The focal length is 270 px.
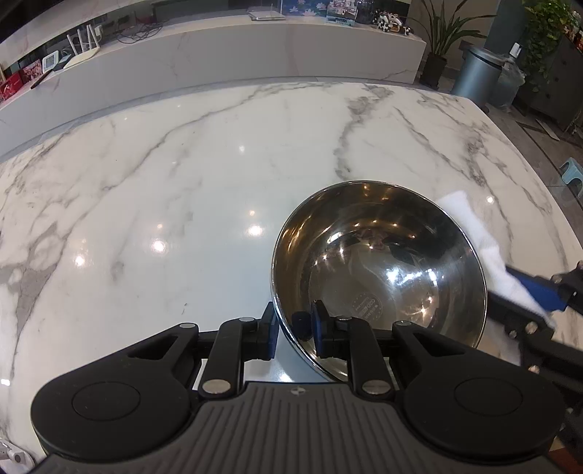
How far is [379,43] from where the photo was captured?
3.535 feet

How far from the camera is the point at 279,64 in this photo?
43.61 inches

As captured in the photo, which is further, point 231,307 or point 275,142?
point 275,142

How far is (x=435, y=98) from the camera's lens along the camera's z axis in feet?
1.365

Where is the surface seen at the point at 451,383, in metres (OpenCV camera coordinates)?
(0.040, 0.036, 0.055)

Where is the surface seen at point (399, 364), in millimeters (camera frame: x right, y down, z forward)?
(35, 41, 81)

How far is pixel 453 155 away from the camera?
1.047 feet

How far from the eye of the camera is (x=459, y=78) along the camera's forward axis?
1.268 metres

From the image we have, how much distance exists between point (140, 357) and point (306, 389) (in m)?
0.053

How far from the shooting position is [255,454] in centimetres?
4.0

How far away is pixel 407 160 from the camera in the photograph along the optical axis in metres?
0.296

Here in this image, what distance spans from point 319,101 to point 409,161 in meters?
0.153

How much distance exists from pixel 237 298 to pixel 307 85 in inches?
13.49

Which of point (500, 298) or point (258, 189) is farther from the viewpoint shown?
point (258, 189)

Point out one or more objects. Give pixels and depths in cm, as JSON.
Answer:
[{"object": "steel bowl", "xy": [379, 269], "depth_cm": 17.6}, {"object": "marble table", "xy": [182, 190], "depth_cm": 24.4}]

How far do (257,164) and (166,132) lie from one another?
13.6 centimetres

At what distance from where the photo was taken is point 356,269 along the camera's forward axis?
173 mm
